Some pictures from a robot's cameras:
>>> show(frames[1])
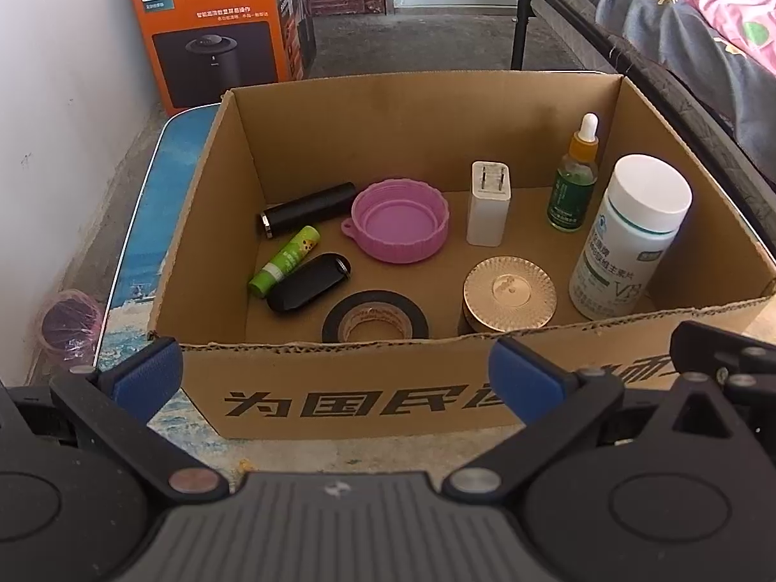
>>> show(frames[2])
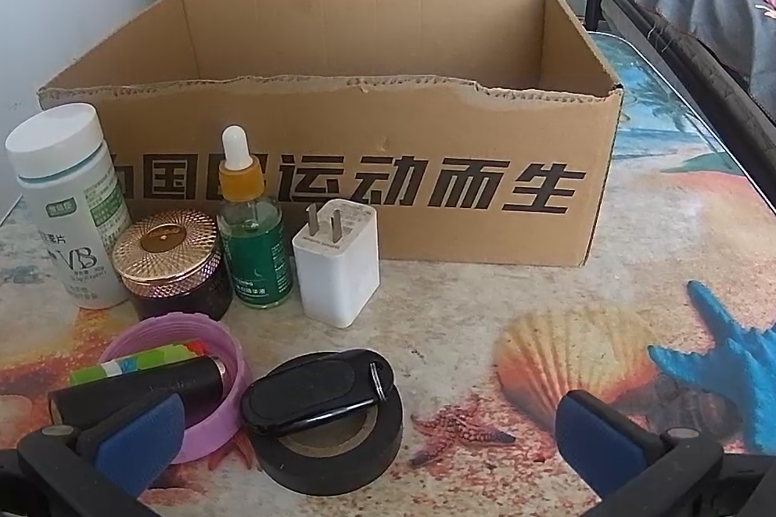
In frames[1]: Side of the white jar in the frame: right.
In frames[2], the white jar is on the left.
